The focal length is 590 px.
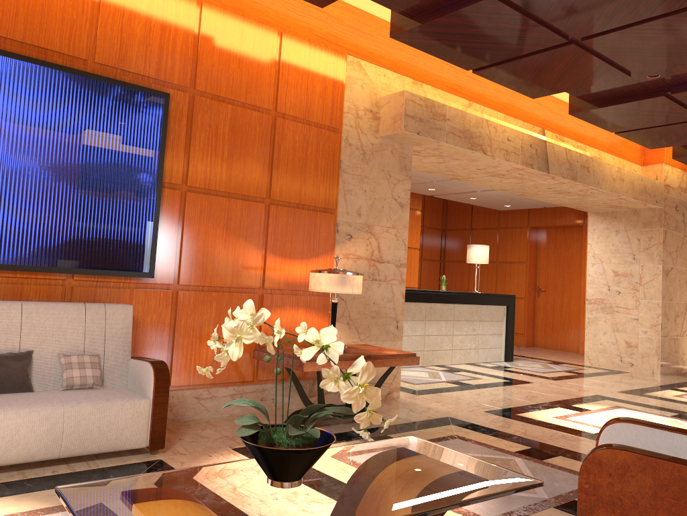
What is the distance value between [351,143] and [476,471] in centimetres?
415

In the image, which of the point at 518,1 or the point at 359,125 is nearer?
the point at 518,1

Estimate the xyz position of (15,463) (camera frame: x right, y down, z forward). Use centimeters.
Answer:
(-185, 129, 334)

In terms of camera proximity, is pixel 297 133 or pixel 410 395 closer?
pixel 297 133

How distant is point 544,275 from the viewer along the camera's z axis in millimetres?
13301

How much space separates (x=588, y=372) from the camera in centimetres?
945

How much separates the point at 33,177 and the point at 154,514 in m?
3.06

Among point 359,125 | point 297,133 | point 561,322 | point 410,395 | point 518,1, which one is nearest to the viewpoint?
point 518,1

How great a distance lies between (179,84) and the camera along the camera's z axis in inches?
189

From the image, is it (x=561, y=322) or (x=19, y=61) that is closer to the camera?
(x=19, y=61)

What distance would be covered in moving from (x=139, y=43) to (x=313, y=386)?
3356mm

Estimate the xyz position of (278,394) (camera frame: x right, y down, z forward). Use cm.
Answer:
(-59, 145, 539)

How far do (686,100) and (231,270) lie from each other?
4.95m

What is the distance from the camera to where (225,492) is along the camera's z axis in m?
1.92

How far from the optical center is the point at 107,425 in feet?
11.9

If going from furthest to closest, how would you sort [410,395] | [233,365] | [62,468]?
[410,395] → [233,365] → [62,468]

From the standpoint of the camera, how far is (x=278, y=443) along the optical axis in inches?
77.6

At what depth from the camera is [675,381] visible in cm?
905

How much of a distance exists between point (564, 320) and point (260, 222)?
9566 millimetres

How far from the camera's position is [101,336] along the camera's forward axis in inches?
160

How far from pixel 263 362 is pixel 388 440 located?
8.91 feet

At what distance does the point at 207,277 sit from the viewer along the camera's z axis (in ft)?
16.1

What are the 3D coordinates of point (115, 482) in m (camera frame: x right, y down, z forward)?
(-0.75, 0.81, 1.95)
